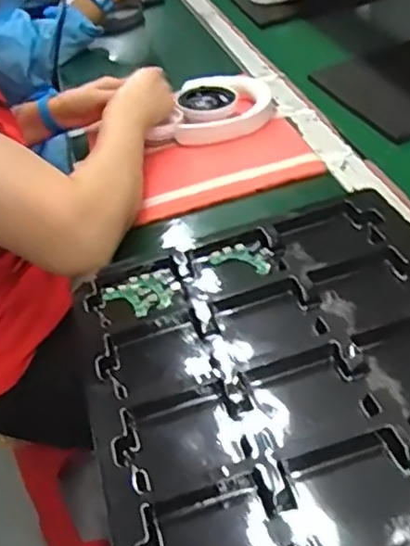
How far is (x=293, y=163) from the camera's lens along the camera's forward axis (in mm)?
795

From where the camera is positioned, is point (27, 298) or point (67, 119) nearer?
point (27, 298)

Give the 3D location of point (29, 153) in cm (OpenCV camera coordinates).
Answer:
(-17.7, -11.9, 66.0)

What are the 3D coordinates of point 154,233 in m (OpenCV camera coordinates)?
(-0.059, -0.045, 0.757)

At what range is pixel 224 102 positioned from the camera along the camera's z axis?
3.049ft

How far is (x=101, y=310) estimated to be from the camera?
1.947 ft

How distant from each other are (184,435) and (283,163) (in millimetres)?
431

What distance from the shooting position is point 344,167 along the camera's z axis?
0.783 metres

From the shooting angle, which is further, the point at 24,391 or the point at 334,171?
the point at 24,391

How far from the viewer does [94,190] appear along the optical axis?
25.75 inches

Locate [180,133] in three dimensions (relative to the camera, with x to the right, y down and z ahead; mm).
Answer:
(-33, -184, 880)

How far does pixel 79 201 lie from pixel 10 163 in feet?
0.249

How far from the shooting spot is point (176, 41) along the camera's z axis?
5.104ft

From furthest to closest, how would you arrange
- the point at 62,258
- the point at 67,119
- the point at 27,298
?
the point at 67,119, the point at 27,298, the point at 62,258

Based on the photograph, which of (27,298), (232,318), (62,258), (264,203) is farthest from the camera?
(27,298)

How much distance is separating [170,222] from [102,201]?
0.397 feet

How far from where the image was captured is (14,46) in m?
1.229

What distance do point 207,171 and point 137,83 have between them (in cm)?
14.3

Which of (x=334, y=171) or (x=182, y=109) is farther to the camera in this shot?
(x=182, y=109)

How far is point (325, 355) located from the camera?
1.578ft

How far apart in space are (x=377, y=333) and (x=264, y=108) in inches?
19.74

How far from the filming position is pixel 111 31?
4.589ft

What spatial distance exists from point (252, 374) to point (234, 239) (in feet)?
0.595
